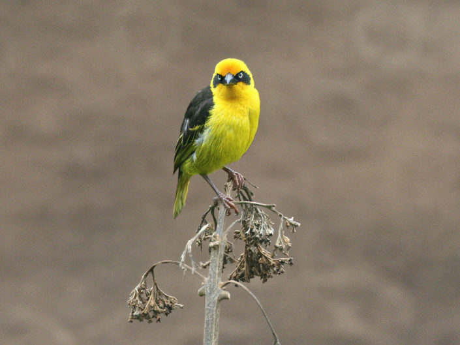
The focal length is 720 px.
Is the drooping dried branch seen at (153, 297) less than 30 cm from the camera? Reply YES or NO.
NO
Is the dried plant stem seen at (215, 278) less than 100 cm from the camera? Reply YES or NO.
YES
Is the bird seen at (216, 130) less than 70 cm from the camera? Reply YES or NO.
YES
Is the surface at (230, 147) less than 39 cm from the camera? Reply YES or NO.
NO
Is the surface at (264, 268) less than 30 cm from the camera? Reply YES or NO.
NO
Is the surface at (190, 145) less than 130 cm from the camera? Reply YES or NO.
YES
